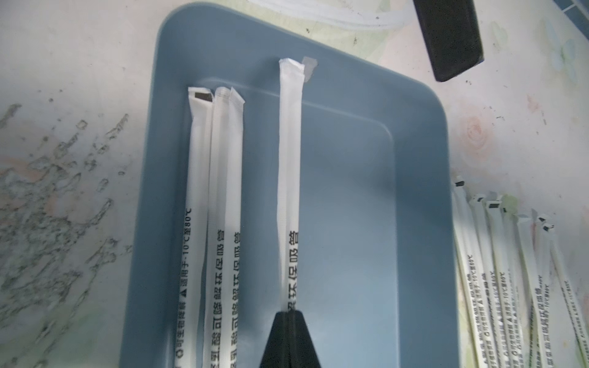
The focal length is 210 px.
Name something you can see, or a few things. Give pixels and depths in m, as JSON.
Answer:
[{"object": "storage box", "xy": [414, 223], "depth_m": 0.163}]

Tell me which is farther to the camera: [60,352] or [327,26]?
[327,26]

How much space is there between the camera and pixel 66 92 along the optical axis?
10.8cm

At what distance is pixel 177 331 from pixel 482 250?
0.279m

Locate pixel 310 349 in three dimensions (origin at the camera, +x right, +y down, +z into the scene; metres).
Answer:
(0.008, 0.048, 0.070)

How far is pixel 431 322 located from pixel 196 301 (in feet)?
0.517

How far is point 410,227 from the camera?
0.166m

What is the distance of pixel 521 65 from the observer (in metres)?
0.285

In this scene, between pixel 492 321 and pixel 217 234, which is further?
pixel 492 321

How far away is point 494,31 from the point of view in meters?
0.267

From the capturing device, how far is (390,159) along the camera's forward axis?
0.182 m

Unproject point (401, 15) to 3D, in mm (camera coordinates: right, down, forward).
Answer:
(113, -169, 206)

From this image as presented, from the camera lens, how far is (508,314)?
0.689 feet

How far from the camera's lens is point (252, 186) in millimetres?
133

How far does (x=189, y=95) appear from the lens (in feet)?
0.393

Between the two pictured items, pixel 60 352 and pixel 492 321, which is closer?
pixel 60 352

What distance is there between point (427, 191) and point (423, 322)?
0.295 feet

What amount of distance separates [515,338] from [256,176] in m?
0.303
